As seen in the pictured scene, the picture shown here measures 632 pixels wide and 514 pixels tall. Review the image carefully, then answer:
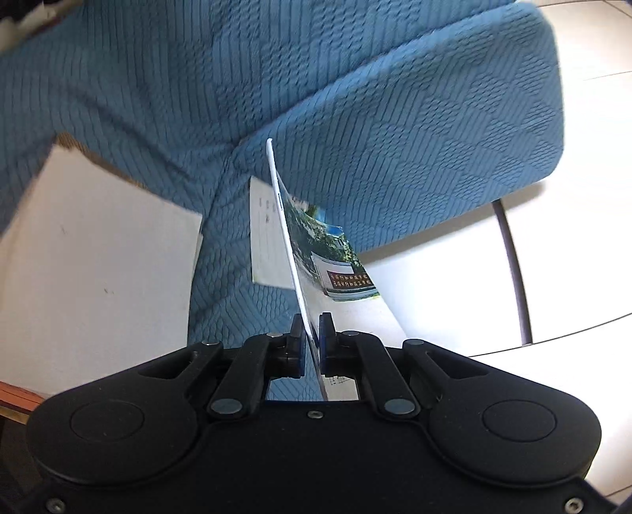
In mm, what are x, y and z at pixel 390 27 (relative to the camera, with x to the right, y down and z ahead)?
(95, -276, 281)

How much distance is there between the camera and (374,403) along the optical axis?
61 millimetres

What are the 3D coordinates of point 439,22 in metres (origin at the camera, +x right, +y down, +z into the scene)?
(0.158, -0.286, 0.264)

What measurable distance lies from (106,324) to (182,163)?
8.75 inches

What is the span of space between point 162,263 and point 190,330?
9.3 cm

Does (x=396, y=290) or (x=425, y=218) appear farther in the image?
(x=396, y=290)

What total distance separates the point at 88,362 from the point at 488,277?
26.67 inches

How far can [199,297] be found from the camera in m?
0.328

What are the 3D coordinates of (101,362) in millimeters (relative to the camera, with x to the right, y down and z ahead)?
(-167, 88, 176)

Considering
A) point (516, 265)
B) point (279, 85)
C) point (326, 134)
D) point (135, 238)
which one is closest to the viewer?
point (135, 238)

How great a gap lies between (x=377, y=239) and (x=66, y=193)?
55.9cm

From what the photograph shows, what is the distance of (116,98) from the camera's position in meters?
0.266

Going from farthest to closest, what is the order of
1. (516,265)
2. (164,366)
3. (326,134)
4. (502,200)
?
(502,200), (516,265), (326,134), (164,366)

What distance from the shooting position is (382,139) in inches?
16.28

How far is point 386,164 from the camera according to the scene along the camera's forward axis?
1.497 feet

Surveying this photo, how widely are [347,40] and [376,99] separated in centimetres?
9.0

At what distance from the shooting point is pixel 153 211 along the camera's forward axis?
0.835 ft

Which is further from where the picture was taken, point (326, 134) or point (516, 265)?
point (516, 265)

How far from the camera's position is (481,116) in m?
0.364

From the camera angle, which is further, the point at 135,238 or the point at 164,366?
the point at 135,238

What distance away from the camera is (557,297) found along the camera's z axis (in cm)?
44.6

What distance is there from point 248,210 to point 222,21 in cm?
28.1

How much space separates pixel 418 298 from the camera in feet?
2.126
